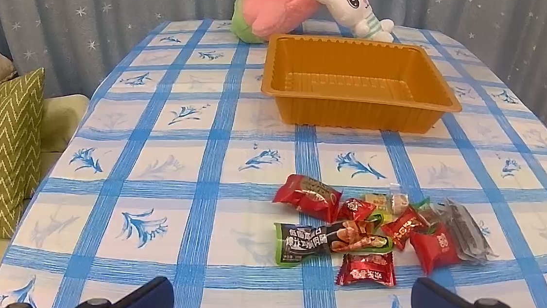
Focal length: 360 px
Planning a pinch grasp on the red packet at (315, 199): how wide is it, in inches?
1.4 inches
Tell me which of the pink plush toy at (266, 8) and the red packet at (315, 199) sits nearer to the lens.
the red packet
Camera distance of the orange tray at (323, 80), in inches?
23.5 inches
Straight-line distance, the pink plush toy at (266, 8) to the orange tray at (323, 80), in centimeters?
20.5 centimeters
